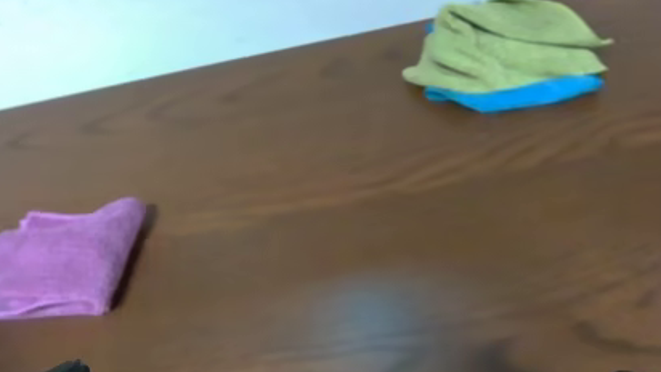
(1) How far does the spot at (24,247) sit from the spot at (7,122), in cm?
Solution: Around 35.9 cm
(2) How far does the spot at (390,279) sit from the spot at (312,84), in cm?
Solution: Around 34.4 cm
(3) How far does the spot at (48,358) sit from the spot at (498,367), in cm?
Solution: Around 38.1 cm
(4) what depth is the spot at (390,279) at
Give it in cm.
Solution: Around 45.2 cm
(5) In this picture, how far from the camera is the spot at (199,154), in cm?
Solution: Around 63.4 cm
